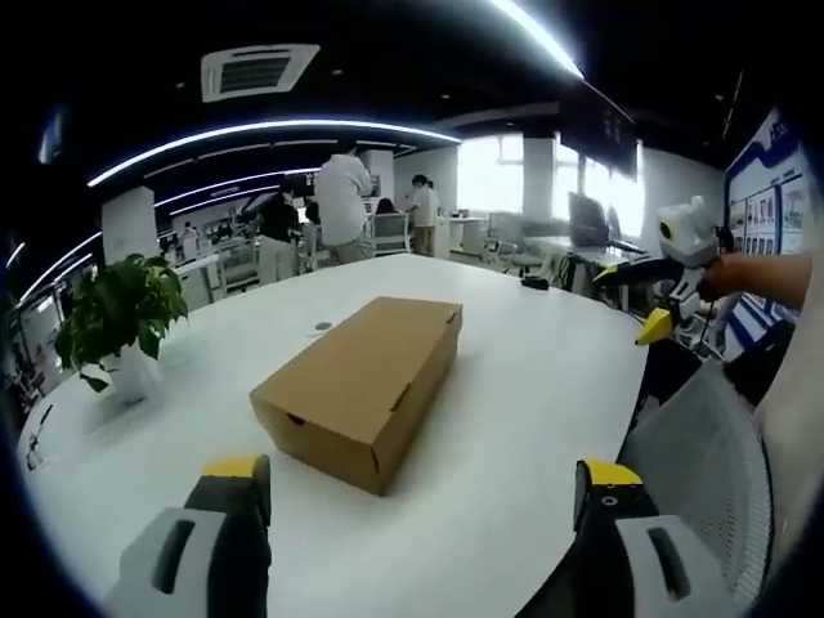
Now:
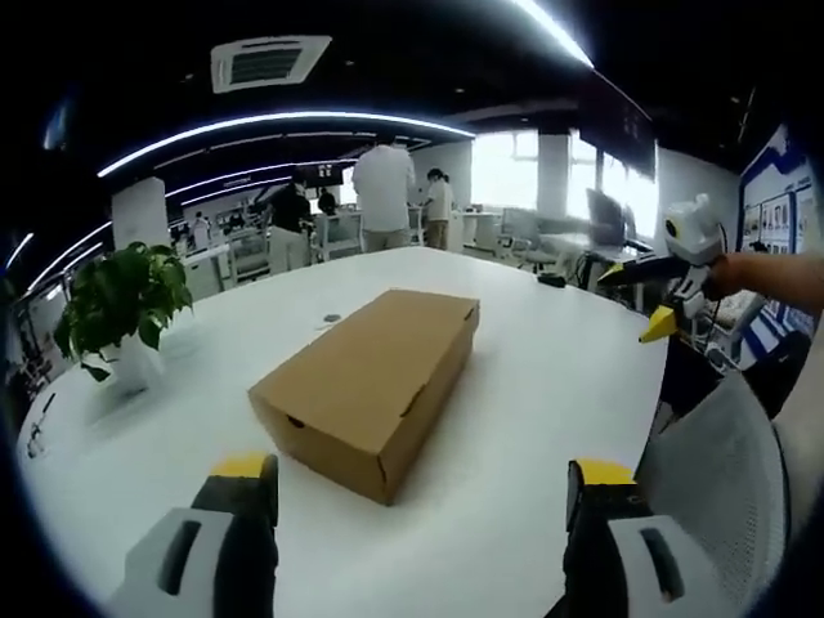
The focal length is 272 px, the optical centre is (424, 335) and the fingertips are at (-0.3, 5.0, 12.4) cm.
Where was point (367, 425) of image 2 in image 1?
[361, 420]
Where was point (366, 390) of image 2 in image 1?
[358, 390]
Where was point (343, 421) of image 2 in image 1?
[338, 417]
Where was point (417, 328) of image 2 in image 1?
[404, 333]
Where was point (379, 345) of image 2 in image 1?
[369, 349]
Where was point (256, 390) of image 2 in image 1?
[257, 393]
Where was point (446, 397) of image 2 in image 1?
[430, 400]
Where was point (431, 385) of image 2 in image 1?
[416, 386]
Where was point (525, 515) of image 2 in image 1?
[514, 507]
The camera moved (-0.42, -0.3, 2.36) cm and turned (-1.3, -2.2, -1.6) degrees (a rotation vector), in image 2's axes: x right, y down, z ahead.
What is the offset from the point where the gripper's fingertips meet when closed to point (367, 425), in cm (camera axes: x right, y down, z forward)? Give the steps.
Match in image 1: (361, 420)
Lens distortion: small
Corrected for the turn = (361, 420) rotated by (1.3, 2.2, 1.6) degrees = (370, 411)
Disparity in y = 411 − 425 = -14 px
Pixels from centre = 411 − 335 = 76 px
Depth = (focal length × move down − pixels from centre × move ahead) ÷ disparity = (272 × (-0.3) − 76 × 2.36) ÷ (-14) = (-81.6 − 179.36) ÷ (-14) = -260.96 ÷ (-14) = 18.6 cm
Right of the camera ≈ -4.2 cm
Down from the camera ≈ 6.5 cm
Offset = (right, down, depth) − fingertips = (-4.2, 6.5, 18.6) − (-0.3, 5.0, 12.4) = (-3.9, 1.5, 6.2) cm
Is that point where the fingertips would close? no
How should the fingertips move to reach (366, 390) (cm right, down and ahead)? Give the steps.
Match in image 1: (358, 390)
Lens distortion: small
Corrected for the turn = (358, 390) rotated by (1.3, 2.2, 1.6) degrees = (368, 381)
Disparity in y = 381 − 390 = -9 px, too small to triangulate
Depth by eye ≈ 22.7 cm
Right of the camera ≈ -5.0 cm
Down from the camera ≈ 4.8 cm
Offset = (right, down, depth) − fingertips = (-5.0, 4.8, 22.7) − (-0.3, 5.0, 12.4) = (-4.7, -0.2, 10.3) cm
Is that point where the fingertips would close? no
